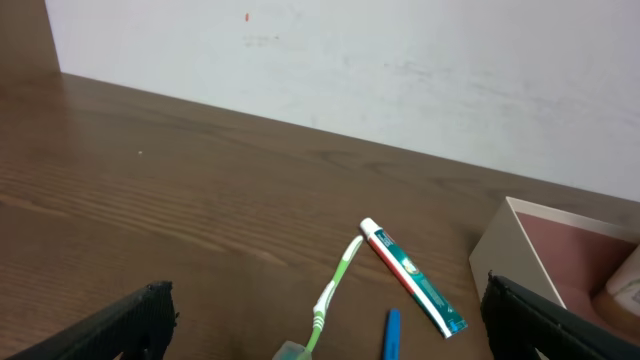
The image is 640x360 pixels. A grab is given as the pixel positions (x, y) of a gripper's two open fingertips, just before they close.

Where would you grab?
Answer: [[382, 289], [423, 266]]

